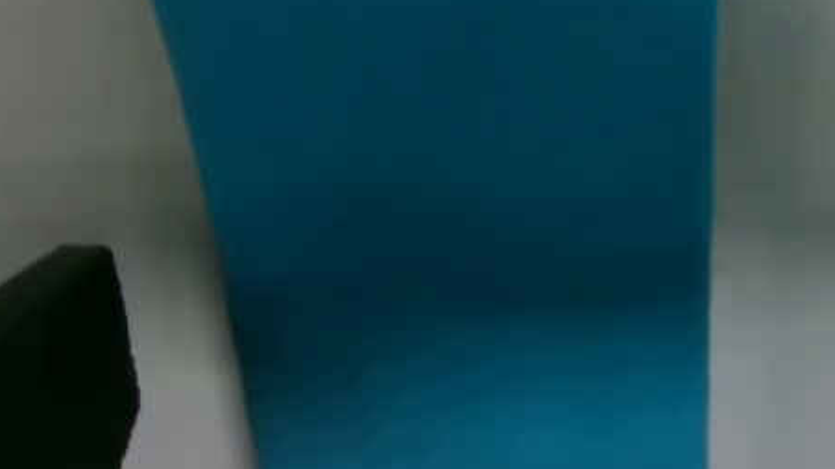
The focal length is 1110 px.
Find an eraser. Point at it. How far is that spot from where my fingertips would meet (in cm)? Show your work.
Where the fingertips would meet: at (608, 356), depth ≈ 12.0 cm
Eraser: at (438, 141), depth ≈ 11.0 cm
Ahead = object depth - fingertip depth = 11.0 - 12.0 = -1.0 cm
Right of the fingertips ≈ -1.7 cm
Down from the fingertips ≈ -2.4 cm
Total distance = √(ahead² + right² + down²) = √((-1.0)² + (-1.7)² + (-2.4)²) = 3.1 cm
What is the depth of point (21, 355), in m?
0.097
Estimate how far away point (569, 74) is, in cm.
10.7
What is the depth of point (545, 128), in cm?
10.9
